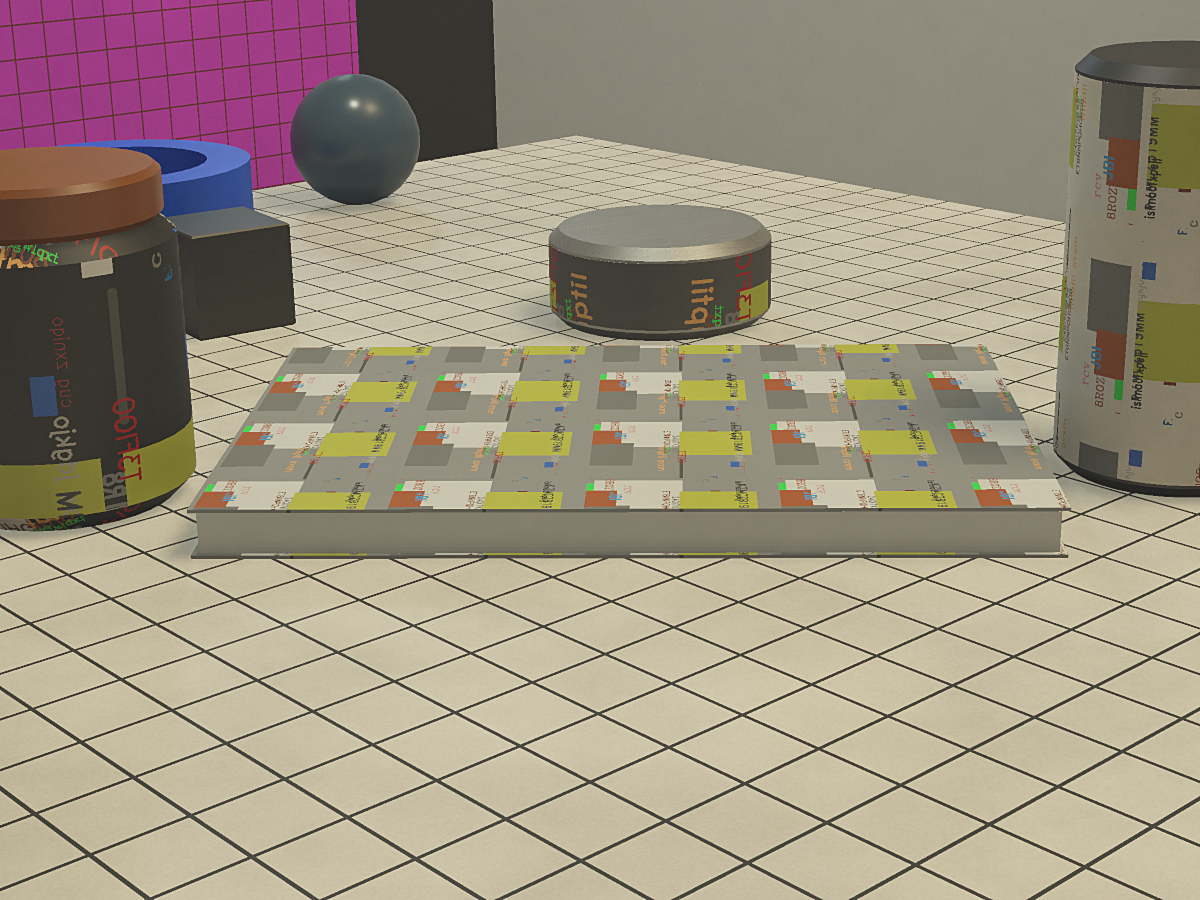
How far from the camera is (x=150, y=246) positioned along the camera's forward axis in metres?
0.56

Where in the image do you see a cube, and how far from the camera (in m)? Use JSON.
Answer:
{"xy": [234, 272], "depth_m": 0.759}

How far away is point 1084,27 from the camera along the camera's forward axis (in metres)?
3.49

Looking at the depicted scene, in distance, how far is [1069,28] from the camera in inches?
138.02

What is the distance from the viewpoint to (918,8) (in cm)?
363.9

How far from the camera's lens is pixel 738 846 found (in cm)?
39.9

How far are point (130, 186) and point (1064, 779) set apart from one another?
0.30 m

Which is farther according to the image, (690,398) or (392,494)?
(690,398)

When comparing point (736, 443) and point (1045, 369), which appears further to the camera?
point (1045, 369)

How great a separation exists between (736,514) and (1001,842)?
16.0 centimetres

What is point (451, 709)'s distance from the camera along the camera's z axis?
1.507ft

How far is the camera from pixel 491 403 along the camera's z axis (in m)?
0.63

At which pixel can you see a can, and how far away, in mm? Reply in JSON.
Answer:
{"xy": [660, 272], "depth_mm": 737}

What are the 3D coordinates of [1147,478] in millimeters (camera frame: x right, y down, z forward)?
(156, 8, 579)

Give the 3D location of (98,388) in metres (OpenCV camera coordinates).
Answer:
(-0.138, -0.017, 0.558)

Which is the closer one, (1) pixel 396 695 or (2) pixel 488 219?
(1) pixel 396 695

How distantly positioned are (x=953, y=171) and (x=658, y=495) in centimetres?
324.5

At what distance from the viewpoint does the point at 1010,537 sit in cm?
54.1

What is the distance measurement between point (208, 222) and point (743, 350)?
0.22m
